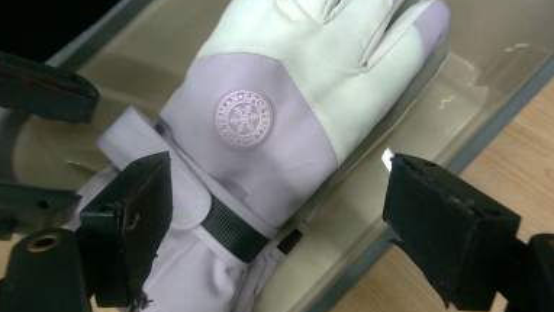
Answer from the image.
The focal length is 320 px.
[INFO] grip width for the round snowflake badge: 0.027m
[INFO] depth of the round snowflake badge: 0.154m
